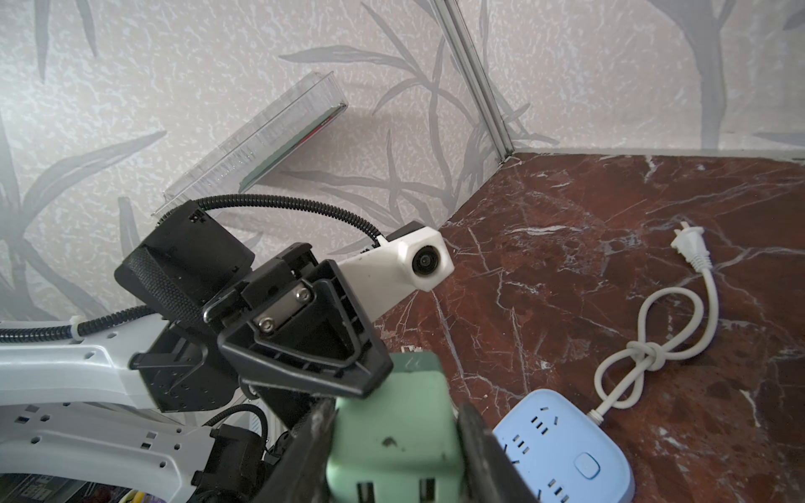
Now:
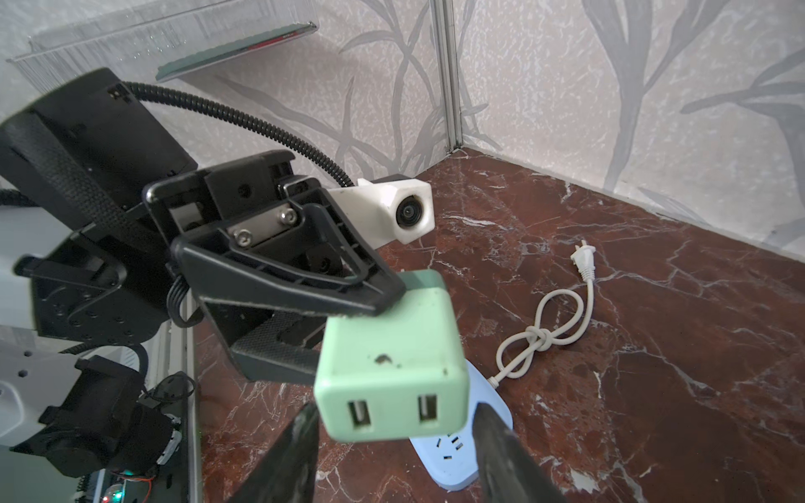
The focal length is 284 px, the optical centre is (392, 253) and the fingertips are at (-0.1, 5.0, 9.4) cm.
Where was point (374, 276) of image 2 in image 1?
[370, 352]
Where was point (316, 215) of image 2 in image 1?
[325, 289]
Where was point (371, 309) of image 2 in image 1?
[359, 392]
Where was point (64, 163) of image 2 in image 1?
[162, 280]
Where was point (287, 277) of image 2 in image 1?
[298, 362]
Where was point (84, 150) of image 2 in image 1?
[176, 264]
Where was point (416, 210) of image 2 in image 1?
[432, 257]
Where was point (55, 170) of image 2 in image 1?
[157, 287]
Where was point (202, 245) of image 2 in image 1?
[235, 340]
